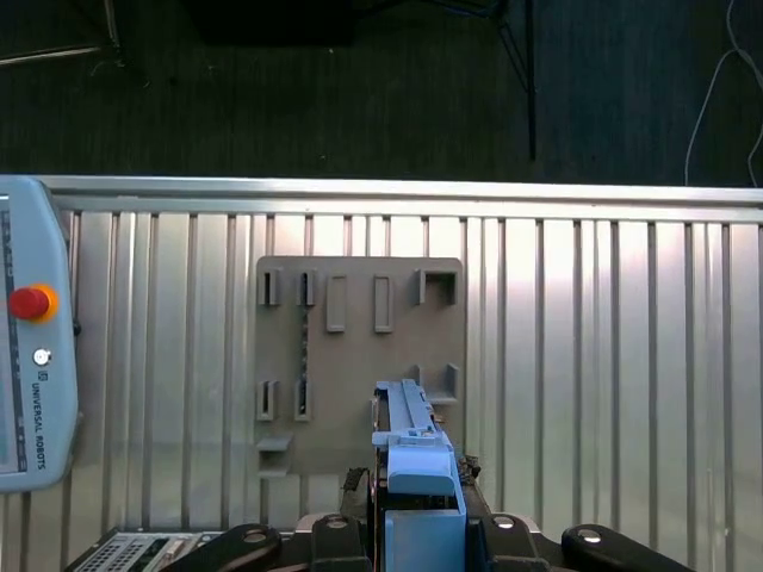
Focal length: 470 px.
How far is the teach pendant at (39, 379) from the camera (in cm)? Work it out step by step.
Real size ≈ 28.7 cm
Edges: (39, 181), (39, 489)
Size in the image = 489 - 181 = 308 px
Distance from the camera = focal length × real size / size in the image = 470 × 28.7 / 308 = 43.8 cm
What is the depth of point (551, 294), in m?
0.487
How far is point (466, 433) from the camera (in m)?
0.479
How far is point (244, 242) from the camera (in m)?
0.480
